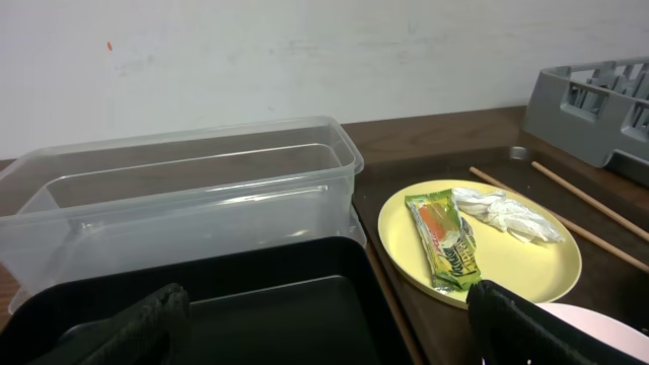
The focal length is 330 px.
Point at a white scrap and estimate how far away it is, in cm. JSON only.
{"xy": [497, 209], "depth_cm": 34.0}
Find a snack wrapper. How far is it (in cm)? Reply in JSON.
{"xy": [442, 227], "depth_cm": 34.8}
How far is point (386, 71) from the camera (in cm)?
58.4
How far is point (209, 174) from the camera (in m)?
0.379
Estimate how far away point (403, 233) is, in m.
0.344
